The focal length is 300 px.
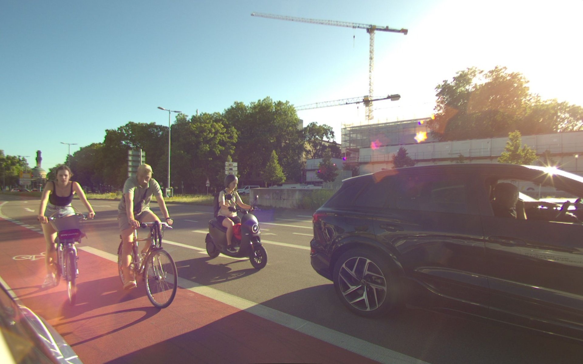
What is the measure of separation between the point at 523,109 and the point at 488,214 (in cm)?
5515

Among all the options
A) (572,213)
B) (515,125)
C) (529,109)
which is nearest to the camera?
(572,213)

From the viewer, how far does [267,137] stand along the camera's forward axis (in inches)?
2903

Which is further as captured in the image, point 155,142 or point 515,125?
point 155,142

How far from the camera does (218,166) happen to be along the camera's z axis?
207ft

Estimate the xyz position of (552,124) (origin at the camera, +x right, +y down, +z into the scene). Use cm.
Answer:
(4663, -961, 5316)

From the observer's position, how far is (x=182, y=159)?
60792 millimetres

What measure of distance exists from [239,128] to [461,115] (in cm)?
4561

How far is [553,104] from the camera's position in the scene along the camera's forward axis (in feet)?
188

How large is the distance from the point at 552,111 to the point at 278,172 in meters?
42.8

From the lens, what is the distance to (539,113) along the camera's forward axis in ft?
148

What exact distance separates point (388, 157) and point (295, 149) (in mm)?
32658

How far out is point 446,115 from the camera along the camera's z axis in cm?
5292

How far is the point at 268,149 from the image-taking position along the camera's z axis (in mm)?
75315

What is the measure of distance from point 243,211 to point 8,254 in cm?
566

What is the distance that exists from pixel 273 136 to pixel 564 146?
2247 inches

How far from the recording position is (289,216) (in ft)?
46.2

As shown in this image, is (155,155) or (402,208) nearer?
(402,208)

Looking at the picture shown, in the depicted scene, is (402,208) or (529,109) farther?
(529,109)

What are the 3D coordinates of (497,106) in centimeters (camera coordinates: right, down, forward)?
(3266, -1128, 4708)

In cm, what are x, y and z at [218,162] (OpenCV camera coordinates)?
(-1459, -391, 6428)

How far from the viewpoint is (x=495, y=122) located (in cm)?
5341

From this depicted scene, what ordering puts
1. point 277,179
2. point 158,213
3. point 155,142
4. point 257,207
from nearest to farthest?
1. point 158,213
2. point 257,207
3. point 277,179
4. point 155,142
